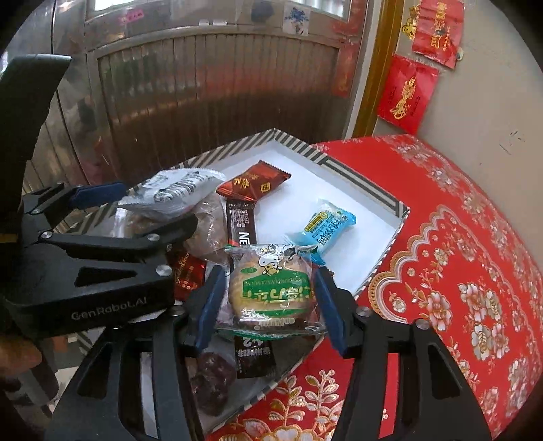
The green-labelled cake at pixel column 272, row 288 is at a depth of 11.2 centimetres.
Of point column 336, row 324 and point column 177, row 191, the more distant from the viewpoint is point column 177, row 191.
Measured from the camera, point column 198, row 121 is 41.9 centimetres away.
Measured from the camera, the closer of point column 376, row 323 and point column 429, row 253 is point column 376, row 323.
From the lens, point column 214, row 298 is about 8.8 centimetres away.
